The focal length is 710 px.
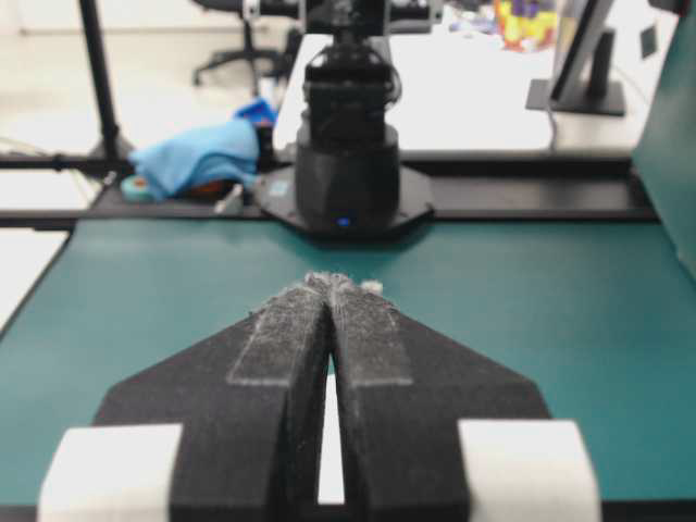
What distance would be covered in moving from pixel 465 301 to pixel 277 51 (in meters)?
3.822

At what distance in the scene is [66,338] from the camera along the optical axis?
0.641m

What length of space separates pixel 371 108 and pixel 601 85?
72.3 cm

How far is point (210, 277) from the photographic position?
0.734 meters

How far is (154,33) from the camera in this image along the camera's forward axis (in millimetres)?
5160

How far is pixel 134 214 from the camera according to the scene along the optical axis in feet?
2.763

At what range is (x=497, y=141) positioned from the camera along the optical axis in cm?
103.9

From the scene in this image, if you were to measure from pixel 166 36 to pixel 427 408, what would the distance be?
17.916 ft

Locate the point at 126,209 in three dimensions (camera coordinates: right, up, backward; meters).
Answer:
(-0.262, 0.075, -0.852)

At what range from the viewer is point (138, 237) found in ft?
2.649

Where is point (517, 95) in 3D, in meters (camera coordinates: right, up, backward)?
(0.305, 0.310, -1.243)

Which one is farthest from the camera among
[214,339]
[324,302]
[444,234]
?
[444,234]

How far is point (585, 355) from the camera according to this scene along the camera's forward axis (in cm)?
62.6

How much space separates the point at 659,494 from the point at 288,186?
1.743ft

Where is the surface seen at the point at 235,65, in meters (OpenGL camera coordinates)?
(-0.672, 1.277, -4.385)

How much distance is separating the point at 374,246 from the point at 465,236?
0.358 ft

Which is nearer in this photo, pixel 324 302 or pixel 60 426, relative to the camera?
pixel 324 302

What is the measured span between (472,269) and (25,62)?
176.97 inches

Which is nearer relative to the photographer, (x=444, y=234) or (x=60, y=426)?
(x=60, y=426)

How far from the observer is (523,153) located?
973 millimetres

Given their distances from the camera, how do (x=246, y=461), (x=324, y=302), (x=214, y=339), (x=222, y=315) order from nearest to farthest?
1. (x=246, y=461)
2. (x=214, y=339)
3. (x=324, y=302)
4. (x=222, y=315)

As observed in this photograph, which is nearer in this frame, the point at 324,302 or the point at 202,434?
the point at 202,434

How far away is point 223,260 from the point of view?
2.509ft
